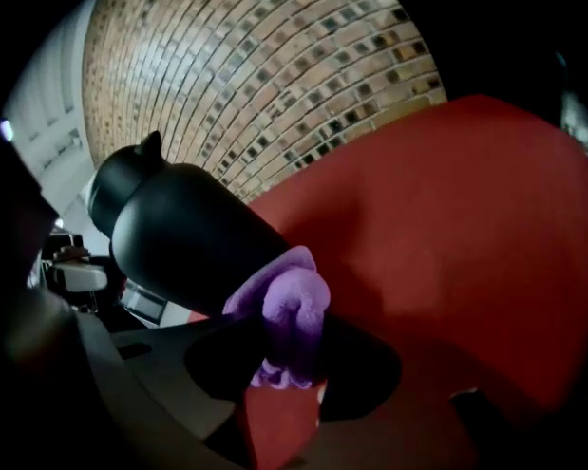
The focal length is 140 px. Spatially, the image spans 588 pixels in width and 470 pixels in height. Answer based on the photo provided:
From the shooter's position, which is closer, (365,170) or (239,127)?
(365,170)

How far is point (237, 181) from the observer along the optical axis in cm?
75.4

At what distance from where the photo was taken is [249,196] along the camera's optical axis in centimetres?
82.8

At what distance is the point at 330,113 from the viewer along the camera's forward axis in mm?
415

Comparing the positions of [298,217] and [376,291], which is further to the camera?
[298,217]

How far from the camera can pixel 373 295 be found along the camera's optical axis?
0.103 m

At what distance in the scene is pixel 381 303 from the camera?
0.096m

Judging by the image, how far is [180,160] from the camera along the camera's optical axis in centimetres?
67.4

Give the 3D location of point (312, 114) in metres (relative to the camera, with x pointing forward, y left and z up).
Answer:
(0.430, -0.069, 0.441)

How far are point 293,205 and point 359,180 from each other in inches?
5.35

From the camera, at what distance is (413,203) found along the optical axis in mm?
120

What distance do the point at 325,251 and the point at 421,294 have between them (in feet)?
0.345

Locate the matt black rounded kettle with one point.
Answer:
[183,232]

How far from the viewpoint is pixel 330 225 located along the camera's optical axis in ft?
0.602

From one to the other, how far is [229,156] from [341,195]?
0.668m

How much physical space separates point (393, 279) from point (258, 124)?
66.3 centimetres

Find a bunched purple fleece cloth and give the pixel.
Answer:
[294, 303]

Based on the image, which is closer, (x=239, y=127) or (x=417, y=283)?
(x=417, y=283)

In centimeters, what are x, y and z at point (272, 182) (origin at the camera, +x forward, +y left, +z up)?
(72.3, 11.5, 27.5)
